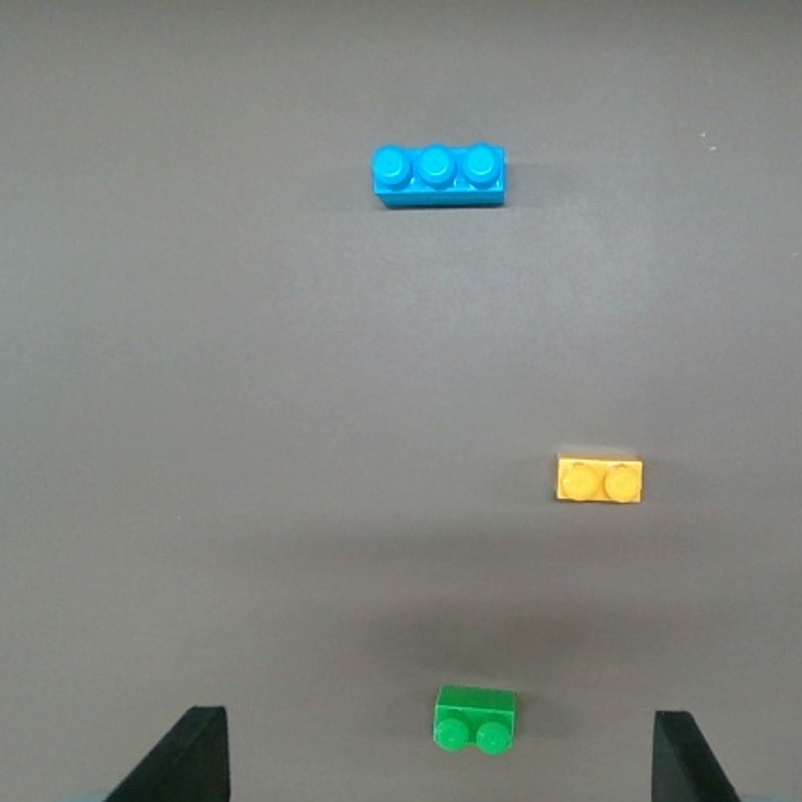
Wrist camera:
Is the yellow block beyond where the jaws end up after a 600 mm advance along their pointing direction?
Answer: nope
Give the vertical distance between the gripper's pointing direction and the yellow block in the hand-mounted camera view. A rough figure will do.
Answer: up 12 mm
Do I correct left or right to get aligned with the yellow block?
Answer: right
